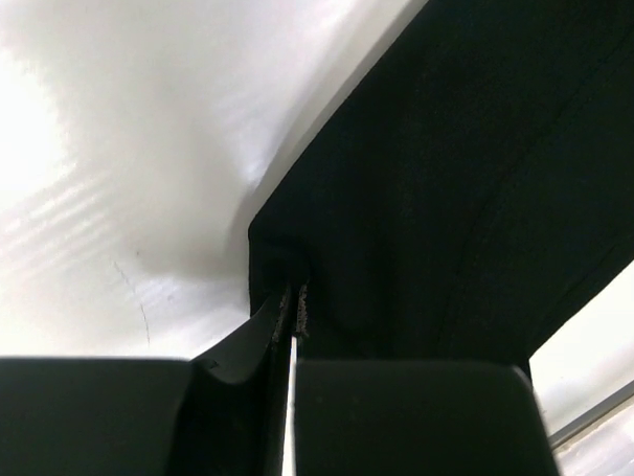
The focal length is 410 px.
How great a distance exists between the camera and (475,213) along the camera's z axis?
16.9cm

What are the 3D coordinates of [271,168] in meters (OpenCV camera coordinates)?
(-0.014, -0.022, 0.130)

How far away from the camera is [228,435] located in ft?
0.16

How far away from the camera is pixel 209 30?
10.5 centimetres

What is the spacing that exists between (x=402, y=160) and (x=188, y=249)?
0.08 metres

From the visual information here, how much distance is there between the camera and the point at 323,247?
150mm

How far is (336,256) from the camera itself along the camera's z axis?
154mm

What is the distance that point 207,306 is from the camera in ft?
0.48

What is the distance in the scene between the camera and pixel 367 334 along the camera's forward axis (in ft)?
0.59

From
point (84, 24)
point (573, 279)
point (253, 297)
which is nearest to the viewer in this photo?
point (84, 24)

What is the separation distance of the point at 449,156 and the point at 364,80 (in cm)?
4.5

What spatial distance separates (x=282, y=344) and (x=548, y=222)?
153mm

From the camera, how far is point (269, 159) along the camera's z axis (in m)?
0.13

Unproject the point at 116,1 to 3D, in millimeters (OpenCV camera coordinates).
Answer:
(-47, -56, 95)

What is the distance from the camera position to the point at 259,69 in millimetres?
114

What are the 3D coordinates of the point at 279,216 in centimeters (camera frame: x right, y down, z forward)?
(-1.3, -0.7, 13.9)

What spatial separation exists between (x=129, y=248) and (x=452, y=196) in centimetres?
11.7

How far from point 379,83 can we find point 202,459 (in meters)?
0.12

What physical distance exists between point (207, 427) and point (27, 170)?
9.9 centimetres

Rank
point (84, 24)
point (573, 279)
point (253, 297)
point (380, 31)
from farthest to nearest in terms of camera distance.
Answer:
point (573, 279)
point (253, 297)
point (380, 31)
point (84, 24)

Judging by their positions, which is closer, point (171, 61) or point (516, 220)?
point (171, 61)

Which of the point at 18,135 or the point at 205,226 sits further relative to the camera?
the point at 205,226
